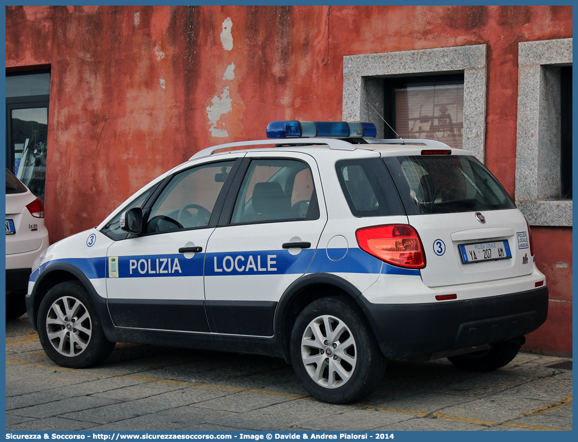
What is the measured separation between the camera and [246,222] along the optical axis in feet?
17.6

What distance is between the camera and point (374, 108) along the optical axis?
8414 millimetres

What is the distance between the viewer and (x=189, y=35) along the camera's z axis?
30.7ft

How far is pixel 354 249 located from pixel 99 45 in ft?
21.8

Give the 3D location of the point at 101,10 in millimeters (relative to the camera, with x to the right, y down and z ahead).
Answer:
(-2527, -2825, 10109)

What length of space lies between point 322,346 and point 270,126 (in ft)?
5.90

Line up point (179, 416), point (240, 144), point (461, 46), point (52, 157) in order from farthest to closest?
point (52, 157)
point (461, 46)
point (240, 144)
point (179, 416)

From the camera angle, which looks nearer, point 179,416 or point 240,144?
point 179,416

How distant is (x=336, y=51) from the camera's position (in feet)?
27.3

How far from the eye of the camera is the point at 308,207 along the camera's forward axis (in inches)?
201

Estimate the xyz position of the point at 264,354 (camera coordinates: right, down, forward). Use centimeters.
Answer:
(-17, 93, 527)

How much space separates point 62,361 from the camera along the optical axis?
629cm

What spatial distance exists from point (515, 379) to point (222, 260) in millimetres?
2433

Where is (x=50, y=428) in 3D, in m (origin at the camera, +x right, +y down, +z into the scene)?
(-1.43, 1.24, 4.51)

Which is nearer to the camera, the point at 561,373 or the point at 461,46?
the point at 561,373

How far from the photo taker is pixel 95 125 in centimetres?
1021

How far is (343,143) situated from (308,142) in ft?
1.11

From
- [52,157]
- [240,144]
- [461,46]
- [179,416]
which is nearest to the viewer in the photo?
[179,416]

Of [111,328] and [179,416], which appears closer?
[179,416]

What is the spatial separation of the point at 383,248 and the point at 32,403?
8.60 feet

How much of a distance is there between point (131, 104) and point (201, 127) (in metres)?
1.23

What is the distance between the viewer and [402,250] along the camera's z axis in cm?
465

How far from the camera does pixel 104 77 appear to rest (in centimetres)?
1012
